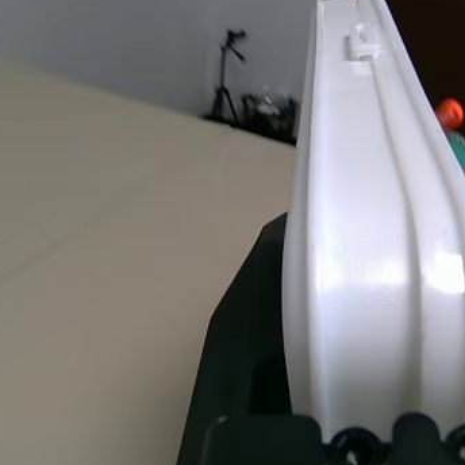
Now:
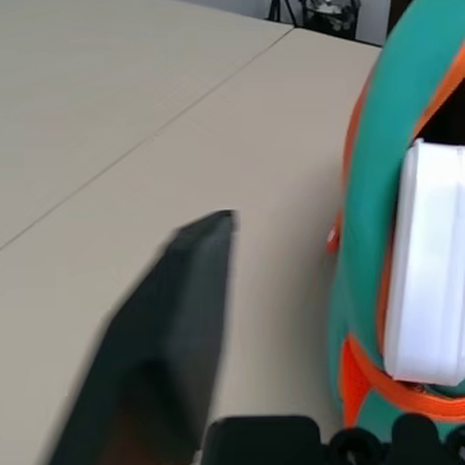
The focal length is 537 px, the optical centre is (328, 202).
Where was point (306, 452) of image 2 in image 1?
on the gripper
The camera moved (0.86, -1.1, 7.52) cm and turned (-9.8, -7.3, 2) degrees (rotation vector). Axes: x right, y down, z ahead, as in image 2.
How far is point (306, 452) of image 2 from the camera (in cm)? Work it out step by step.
Match in image 1: it moves with the camera, so can't triangulate
Depth ≈ 6.1 cm
